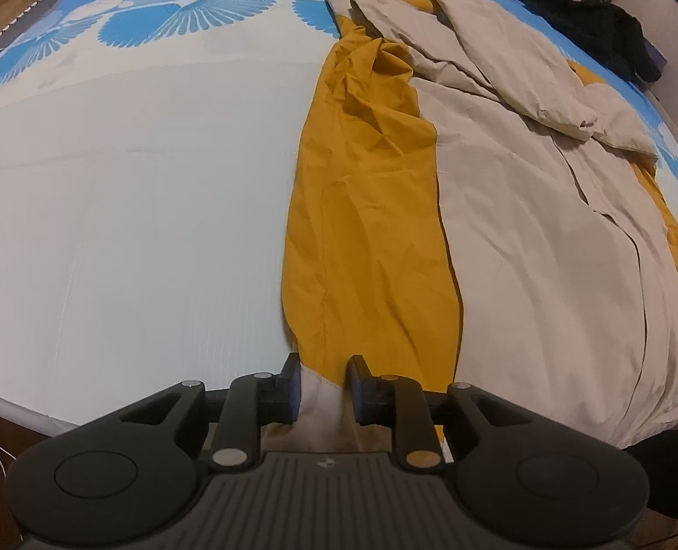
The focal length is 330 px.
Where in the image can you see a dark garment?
(603, 28)

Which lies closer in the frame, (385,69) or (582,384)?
(582,384)

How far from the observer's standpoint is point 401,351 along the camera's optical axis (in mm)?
183

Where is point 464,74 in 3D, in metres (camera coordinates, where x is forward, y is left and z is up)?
(0.300, -0.142, 0.225)

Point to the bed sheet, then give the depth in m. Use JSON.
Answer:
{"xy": [139, 209], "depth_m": 0.203}

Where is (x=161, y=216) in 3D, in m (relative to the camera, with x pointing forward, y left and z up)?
(0.204, 0.124, 0.042)

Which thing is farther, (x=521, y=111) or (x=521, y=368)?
(x=521, y=111)

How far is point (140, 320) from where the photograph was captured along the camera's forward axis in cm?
17.6

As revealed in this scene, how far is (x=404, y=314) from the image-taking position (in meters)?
0.19

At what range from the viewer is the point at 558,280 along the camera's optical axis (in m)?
0.22

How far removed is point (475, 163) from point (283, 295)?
19.9cm

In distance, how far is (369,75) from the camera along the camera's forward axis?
0.26m

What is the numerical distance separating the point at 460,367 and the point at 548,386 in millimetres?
75

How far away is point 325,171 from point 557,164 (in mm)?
276

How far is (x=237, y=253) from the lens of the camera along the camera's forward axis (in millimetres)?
204

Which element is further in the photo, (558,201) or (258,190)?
(558,201)

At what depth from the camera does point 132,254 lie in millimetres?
191

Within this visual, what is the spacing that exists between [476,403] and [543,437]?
0.093 ft

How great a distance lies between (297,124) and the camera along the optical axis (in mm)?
256
